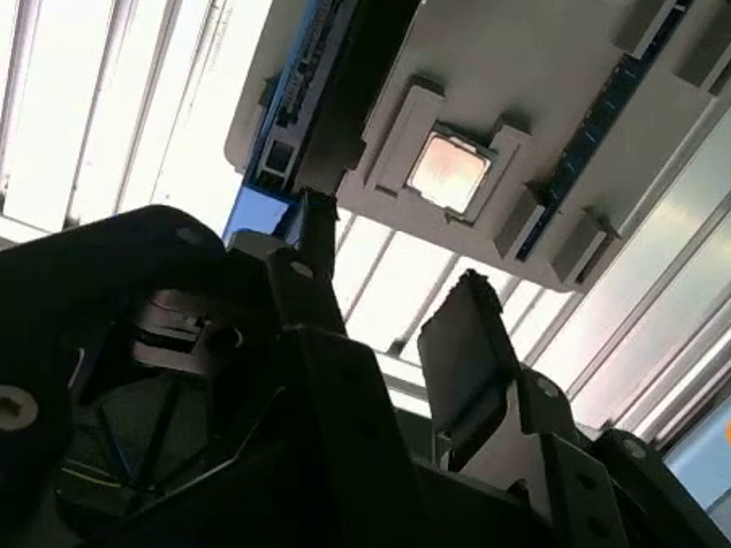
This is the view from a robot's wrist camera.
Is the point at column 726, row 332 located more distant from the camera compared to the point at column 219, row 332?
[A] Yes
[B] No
A
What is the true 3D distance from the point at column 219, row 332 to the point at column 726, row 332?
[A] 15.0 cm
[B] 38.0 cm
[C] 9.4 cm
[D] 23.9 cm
B
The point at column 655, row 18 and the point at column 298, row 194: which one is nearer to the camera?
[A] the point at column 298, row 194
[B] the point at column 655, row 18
A
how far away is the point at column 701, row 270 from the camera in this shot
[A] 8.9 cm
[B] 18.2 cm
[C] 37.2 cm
C
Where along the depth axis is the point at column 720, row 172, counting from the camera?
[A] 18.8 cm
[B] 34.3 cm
B
